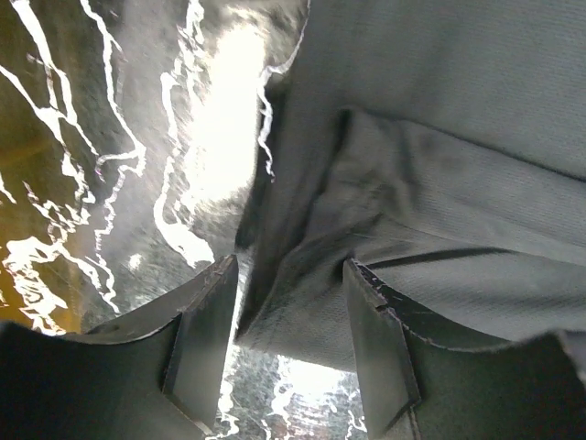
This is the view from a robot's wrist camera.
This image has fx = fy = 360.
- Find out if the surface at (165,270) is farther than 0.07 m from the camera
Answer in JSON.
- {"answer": true}
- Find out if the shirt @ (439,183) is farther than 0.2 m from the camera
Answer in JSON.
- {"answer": false}
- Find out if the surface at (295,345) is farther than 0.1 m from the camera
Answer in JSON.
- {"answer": true}
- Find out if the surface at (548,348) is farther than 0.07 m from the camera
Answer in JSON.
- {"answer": false}
